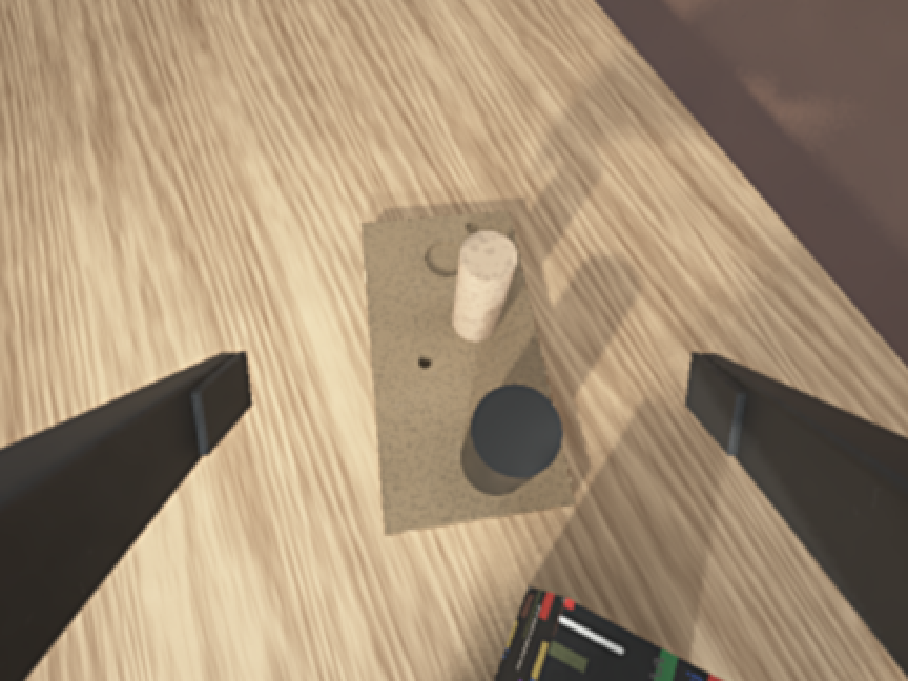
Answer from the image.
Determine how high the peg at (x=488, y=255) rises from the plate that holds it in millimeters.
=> 64 mm
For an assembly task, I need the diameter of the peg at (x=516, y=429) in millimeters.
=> 32 mm
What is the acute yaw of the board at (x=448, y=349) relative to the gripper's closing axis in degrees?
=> 81°
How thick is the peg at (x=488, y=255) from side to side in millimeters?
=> 23 mm
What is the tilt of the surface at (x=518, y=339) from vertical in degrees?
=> 90°
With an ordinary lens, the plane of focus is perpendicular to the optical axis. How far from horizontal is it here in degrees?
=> 22°
